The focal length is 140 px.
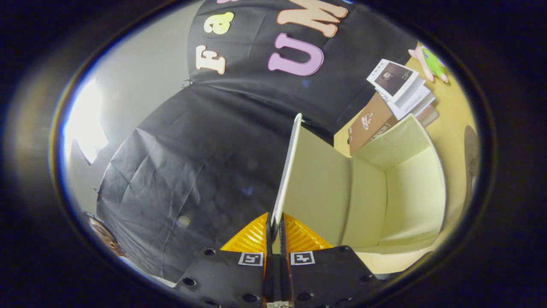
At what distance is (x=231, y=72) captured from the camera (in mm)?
802

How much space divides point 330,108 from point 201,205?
100.4 cm

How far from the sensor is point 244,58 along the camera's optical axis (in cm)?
68.0

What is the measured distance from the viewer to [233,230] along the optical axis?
519 millimetres

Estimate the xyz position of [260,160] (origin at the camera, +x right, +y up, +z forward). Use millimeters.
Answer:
(-85, -6, 730)

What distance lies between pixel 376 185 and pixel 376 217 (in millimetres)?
94

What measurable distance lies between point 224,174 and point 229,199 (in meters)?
0.138

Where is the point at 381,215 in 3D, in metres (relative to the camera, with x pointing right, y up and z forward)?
(0.260, -0.161, 0.249)

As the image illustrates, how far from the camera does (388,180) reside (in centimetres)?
30.5

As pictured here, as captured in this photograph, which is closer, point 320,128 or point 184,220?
point 184,220

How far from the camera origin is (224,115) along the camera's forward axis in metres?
0.818

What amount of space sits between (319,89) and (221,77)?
0.748 metres

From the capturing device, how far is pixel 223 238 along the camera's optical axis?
1.593ft

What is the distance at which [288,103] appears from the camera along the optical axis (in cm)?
93.2

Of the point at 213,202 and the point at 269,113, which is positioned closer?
the point at 213,202

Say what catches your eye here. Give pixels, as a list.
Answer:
- yellow worktop (450, 115)
- pale storage box (410, 193)
- lid (287, 171)

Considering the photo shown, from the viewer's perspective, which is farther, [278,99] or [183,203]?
[278,99]

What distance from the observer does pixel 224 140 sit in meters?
0.733
